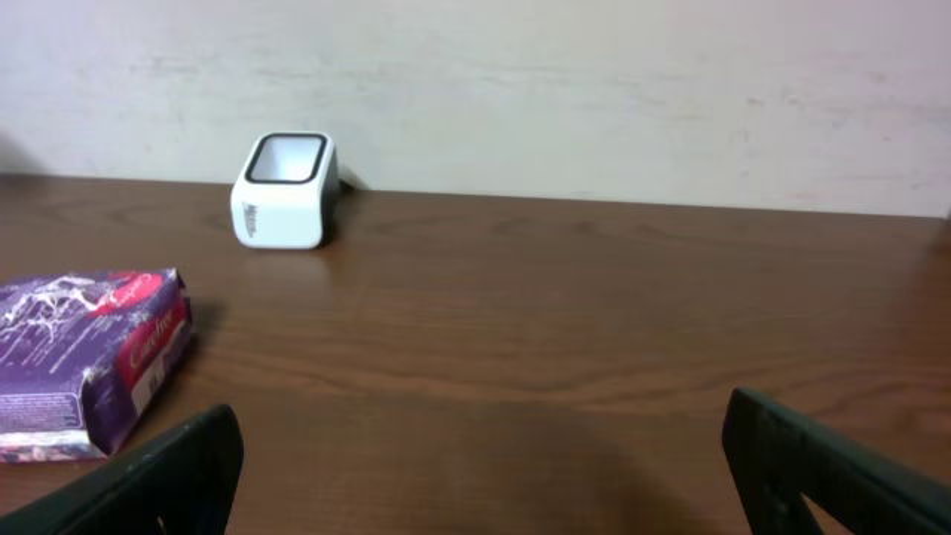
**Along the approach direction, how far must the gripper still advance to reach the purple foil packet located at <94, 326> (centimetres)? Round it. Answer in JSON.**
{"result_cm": 17}

